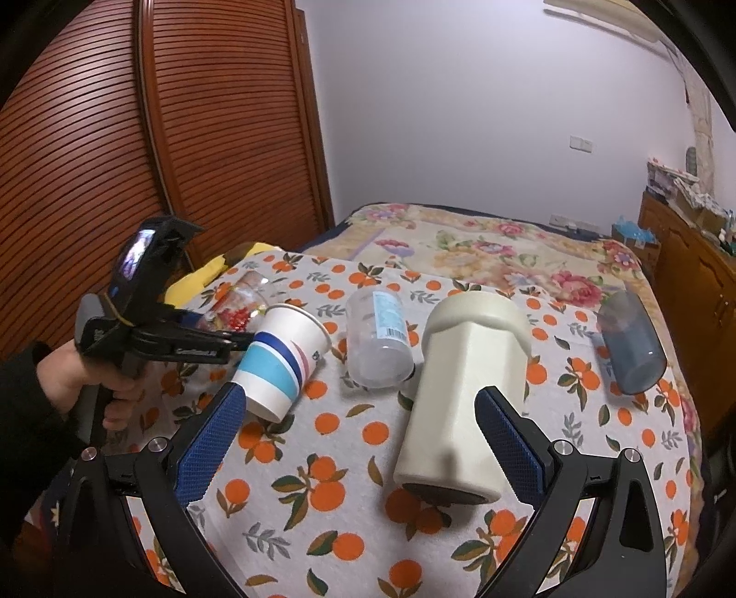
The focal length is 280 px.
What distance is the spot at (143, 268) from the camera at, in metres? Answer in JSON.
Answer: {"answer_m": 0.154}
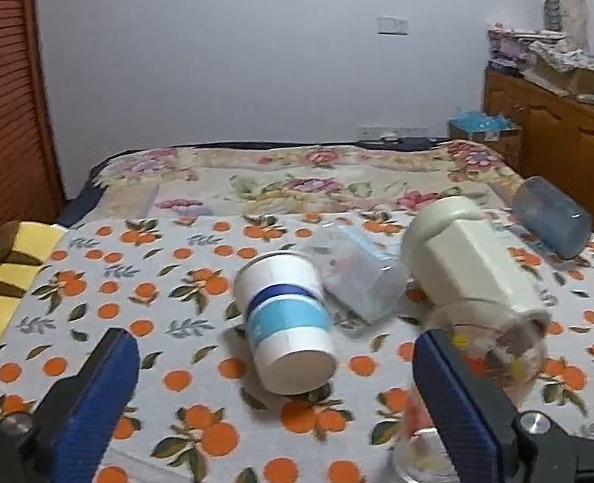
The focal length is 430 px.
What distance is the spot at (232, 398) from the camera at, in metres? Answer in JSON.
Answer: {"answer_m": 0.282}
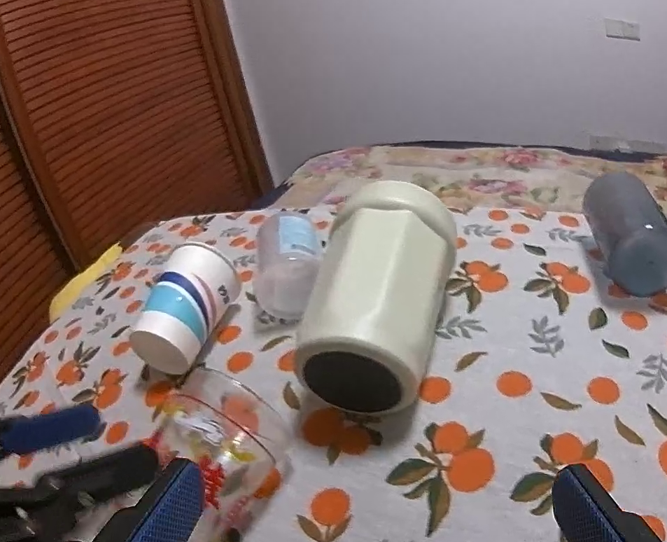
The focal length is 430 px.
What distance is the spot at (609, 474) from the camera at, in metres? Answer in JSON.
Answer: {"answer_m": 0.168}
